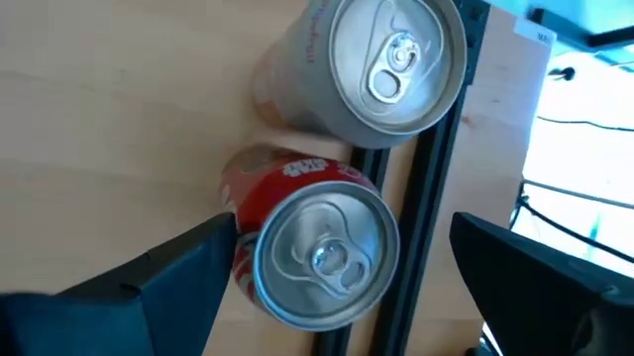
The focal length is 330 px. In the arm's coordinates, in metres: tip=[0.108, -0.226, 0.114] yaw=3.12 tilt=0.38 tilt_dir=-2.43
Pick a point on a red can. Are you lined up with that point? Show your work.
Red can: at (319, 254)
Where the gripper would land: (340, 227)
Error right in the picture ≈ -0.009 m
Error up in the picture ≈ -0.009 m
Picture right, in the arm's axes = (cos(yaw), sin(yaw)) = (cos(3.12), sin(3.12)) = (-1.000, 0.022)
Picture up, in the arm's axes = (-sin(yaw), cos(yaw)) = (-0.022, -1.000)
Move = error right × picture right + error up × picture up = -0.009 × (-1.000, 0.022) + (-0.009) × (-0.022, -1.000) = (0.009, 0.009) m
Target = tip + move = (0.108, -0.226) + (0.009, 0.009) = (0.117, -0.217) m
Distance to move = √(0.009² + 0.009²) = 0.013 m
Lined up (within 0.02 m)? 0.013 < 0.02, so yes
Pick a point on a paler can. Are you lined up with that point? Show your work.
Paler can: at (390, 60)
Where the gripper would land: (340, 227)
Error right in the picture ≈ 0.020 m
Error up in the picture ≈ 0.061 m
Picture right, in the arm's axes = (cos(yaw), sin(yaw)) = (cos(3.12), sin(3.12)) = (-1.000, 0.022)
Picture up, in the arm's axes = (-sin(yaw), cos(yaw)) = (-0.022, -1.000)
Move = error right × picture right + error up × picture up = 0.020 × (-1.000, 0.022) + 0.061 × (-0.022, -1.000) = (-0.021, -0.061) m
Target = tip + move = (0.108, -0.226) + (-0.021, -0.061) = (0.087, -0.287) m
Distance to move = √((-0.021)² + (-0.061)²) = 0.065 m
Lined up (within 0.02 m)? 0.065 ≥ 0.02, so no
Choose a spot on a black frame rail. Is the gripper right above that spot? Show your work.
Black frame rail: at (426, 198)
Where the gripper would land: (340, 227)
Error right in the picture ≈ 0.112 m
Error up in the picture ≈ -0.013 m (as if seen from straight overhead; perspective puts the point's pixel above the landing spot)
Picture right, in the arm's axes = (cos(yaw), sin(yaw)) = (cos(3.12), sin(3.12)) = (-1.000, 0.022)
Picture up, in the arm's axes = (-sin(yaw), cos(yaw)) = (-0.022, -1.000)
Move = error right × picture right + error up × picture up = 0.112 × (-1.000, 0.022) + (-0.013) × (-0.022, -1.000) = (-0.112, 0.015) m
Target = tip + move = (0.108, -0.226) + (-0.112, 0.015) = (-0.004, -0.211) m
Distance to move = √((-0.112)² + 0.015²) = 0.113 m
Lined up (within 0.02 m)? 0.113 ≥ 0.02, so no
